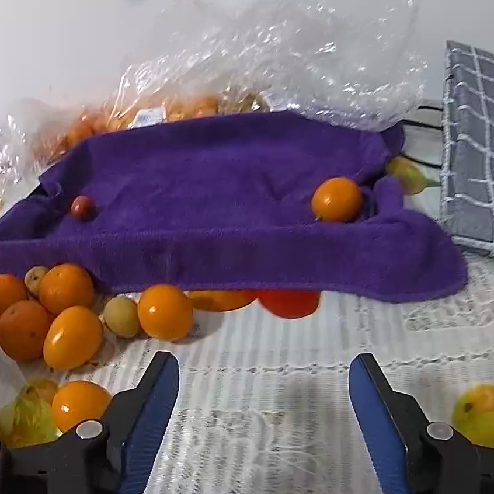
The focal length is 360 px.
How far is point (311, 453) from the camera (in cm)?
14.2
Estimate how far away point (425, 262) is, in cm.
19.1
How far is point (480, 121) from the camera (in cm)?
27.4
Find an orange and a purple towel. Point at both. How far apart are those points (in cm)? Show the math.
Orange: at (166, 312), depth ≈ 18.8 cm
Purple towel: at (205, 204), depth ≈ 29.1 cm
Gap across the image ≈ 7.6 cm
Depth gap = 29.1 − 18.8 = 10.3 cm
Distance = √(gap across the image² + depth gap²) = √(7.6² + 10.3²) = 12.8 cm
